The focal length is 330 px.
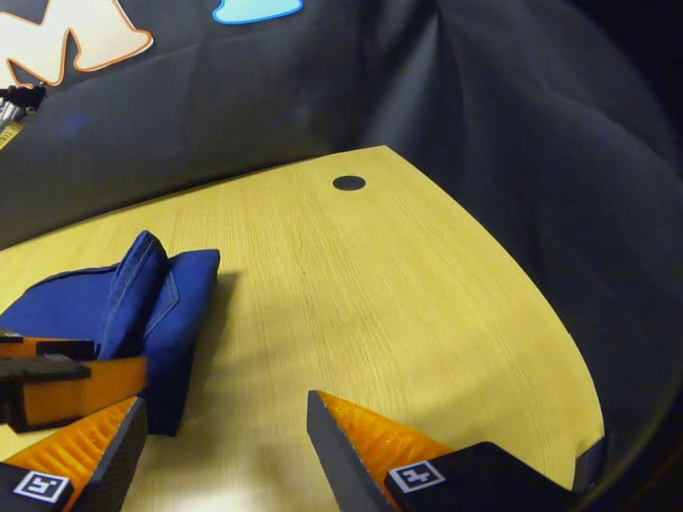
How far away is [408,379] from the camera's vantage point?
0.27 metres

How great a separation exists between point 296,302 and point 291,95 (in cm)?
44.2

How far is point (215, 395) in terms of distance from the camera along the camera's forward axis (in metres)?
0.26

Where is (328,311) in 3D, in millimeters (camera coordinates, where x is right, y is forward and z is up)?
(-12, 339, -66)

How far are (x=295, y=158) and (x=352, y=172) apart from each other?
13.1 centimetres

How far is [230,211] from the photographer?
0.51 meters

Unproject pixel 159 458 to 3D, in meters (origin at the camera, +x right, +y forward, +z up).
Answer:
(-0.140, 0.197, -0.207)

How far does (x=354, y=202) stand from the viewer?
1.661 feet

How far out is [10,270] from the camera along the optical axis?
1.365 feet

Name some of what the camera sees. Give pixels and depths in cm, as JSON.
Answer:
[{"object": "jeans", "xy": [173, 300], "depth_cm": 27.6}]

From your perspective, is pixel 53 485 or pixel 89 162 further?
pixel 89 162

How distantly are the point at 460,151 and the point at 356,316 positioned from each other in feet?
2.10

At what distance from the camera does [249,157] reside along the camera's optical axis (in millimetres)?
591

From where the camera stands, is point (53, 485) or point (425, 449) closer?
point (53, 485)

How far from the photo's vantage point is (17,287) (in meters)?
0.38

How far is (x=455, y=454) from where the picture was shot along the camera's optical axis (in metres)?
0.08

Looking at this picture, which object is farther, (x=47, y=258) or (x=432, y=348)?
(x=47, y=258)

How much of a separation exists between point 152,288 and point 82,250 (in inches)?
13.42
